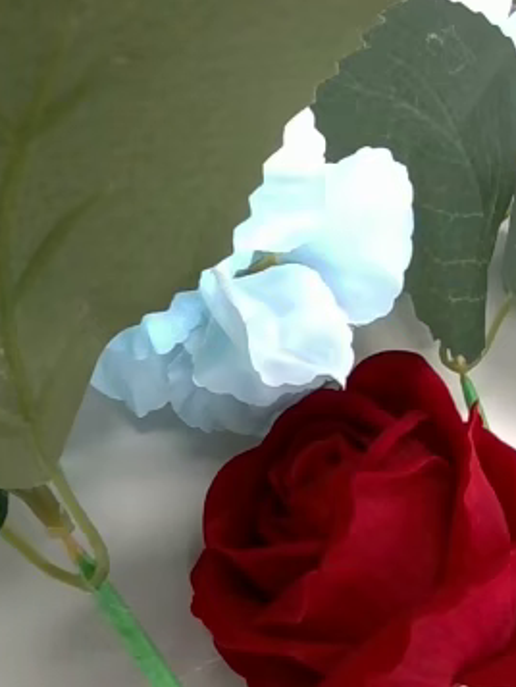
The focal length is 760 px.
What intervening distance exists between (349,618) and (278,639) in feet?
0.055

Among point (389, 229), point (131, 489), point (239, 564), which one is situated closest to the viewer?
point (389, 229)

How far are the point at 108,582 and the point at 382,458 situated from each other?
73mm

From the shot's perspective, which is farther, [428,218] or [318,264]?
[428,218]

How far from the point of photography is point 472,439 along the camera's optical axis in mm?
159

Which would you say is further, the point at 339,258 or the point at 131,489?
the point at 131,489

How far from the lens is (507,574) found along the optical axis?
14.7 cm

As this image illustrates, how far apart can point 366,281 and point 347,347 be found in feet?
0.045

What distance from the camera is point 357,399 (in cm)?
17.3

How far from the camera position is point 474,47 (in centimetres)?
18.3

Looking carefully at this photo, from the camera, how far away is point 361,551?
0.138 m

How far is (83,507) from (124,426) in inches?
0.95

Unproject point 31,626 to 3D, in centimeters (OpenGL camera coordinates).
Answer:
(-5.2, -6.6, -17.0)

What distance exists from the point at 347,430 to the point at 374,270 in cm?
4.5

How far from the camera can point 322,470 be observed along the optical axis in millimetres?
166

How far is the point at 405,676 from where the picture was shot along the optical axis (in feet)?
0.460

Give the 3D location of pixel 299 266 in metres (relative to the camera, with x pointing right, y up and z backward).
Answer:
(0.007, 0.014, -0.139)

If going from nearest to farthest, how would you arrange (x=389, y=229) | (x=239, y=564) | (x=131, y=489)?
(x=389, y=229) → (x=239, y=564) → (x=131, y=489)

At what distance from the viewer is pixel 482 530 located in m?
0.148

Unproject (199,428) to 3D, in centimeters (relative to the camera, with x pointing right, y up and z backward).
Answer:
(-1.6, -2.3, -20.1)

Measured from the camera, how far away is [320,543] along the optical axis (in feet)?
0.496

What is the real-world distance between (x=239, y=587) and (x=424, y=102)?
0.378 feet
